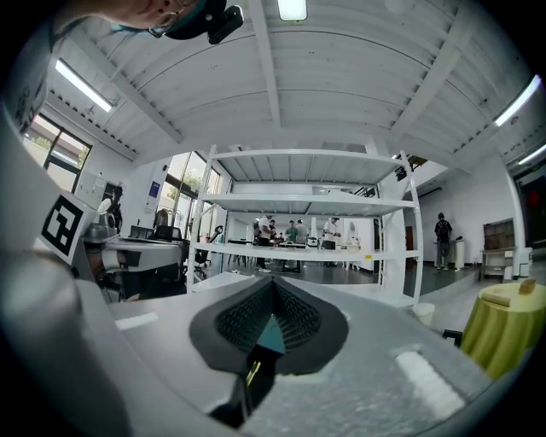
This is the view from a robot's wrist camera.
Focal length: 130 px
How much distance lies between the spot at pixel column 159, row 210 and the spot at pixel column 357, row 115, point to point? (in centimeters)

557.7

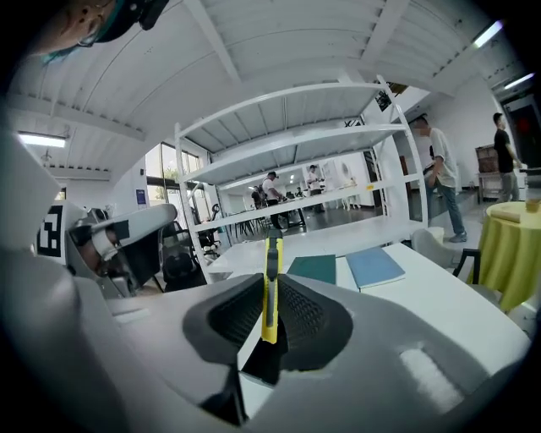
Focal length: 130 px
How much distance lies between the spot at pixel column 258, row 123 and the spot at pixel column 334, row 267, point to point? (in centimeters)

129.3

